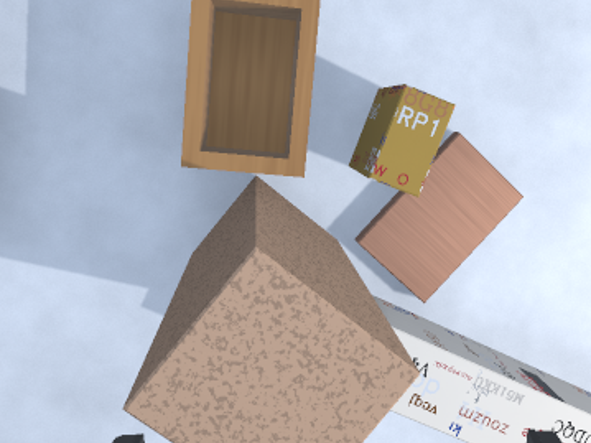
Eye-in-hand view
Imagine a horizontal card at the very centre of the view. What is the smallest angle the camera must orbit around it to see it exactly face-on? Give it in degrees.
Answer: 10
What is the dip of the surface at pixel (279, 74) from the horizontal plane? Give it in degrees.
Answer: 0
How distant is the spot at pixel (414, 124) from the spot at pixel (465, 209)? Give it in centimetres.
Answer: 9
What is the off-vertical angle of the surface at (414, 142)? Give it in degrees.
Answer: 90
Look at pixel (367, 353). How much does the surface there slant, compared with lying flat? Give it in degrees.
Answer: 0
